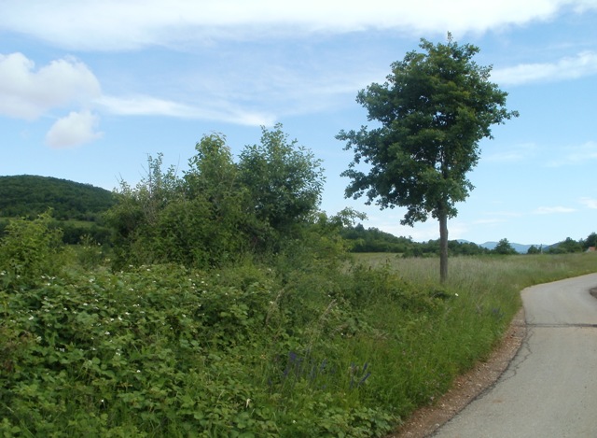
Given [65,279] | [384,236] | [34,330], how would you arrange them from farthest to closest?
[384,236], [65,279], [34,330]

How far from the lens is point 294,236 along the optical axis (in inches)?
508

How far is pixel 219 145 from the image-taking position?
42.0 feet

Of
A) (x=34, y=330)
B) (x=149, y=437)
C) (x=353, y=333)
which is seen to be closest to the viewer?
(x=149, y=437)

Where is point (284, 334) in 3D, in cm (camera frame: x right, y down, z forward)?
(-18, 146, 737)

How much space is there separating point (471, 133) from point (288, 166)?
203 inches

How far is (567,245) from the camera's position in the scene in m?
74.8

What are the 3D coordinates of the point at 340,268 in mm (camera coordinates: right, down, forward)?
(906, 1055, 12484)

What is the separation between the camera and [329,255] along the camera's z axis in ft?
43.1

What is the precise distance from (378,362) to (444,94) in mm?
9447

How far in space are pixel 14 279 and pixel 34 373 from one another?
1729 millimetres

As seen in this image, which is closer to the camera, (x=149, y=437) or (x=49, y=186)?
(x=149, y=437)

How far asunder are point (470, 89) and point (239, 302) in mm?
10267

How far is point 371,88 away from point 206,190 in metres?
6.52

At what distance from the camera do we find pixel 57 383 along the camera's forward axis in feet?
16.4

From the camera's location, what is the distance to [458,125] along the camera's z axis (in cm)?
1445

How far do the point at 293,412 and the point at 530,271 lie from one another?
97.1ft

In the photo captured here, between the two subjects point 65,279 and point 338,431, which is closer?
point 338,431

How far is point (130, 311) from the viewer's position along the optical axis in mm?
6473

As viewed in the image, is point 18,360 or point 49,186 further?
point 49,186

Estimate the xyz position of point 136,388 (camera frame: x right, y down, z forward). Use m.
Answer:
(-1.48, 1.54, 5.33)

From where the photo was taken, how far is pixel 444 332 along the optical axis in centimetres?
896

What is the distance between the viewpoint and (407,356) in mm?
7441
